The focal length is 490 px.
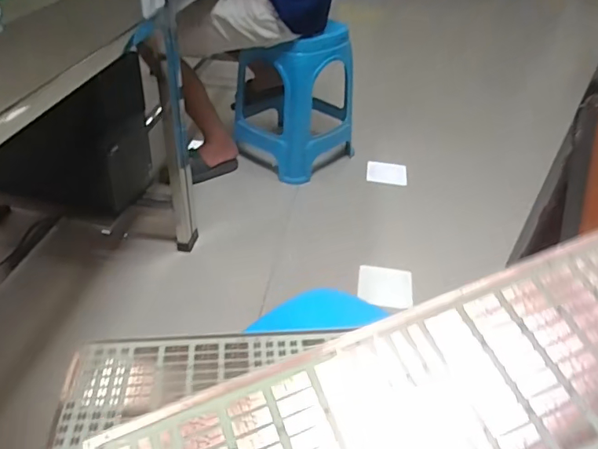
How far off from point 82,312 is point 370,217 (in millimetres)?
810

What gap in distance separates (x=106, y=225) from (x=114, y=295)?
0.189 metres

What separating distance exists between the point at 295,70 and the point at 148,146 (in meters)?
0.472

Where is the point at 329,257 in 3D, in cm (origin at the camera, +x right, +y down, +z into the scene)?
(8.0, 8.8, 129.9)

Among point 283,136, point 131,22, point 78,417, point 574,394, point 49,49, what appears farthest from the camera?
point 283,136

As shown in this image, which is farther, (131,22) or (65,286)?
(65,286)

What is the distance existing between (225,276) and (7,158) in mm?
550

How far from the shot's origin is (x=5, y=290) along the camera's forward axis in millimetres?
1083

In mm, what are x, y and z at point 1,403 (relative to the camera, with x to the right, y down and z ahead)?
(-567, 340, 935)

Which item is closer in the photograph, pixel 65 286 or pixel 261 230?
pixel 65 286

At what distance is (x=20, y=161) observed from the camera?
1.071m

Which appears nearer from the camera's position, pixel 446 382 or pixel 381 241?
pixel 446 382

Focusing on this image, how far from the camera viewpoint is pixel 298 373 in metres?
0.315

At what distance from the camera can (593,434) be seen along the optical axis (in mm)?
281

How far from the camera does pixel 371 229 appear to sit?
1.384m

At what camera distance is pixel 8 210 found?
55.27 inches

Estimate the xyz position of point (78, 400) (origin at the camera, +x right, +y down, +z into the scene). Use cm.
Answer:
(-20.0, 16.0, 44.6)

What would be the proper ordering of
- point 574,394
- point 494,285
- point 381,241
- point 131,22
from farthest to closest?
point 381,241 → point 131,22 → point 494,285 → point 574,394

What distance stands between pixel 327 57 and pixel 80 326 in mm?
963

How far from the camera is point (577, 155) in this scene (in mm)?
591

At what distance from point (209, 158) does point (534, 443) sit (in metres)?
1.393

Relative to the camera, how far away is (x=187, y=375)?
479 millimetres

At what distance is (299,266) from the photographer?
4.194 ft
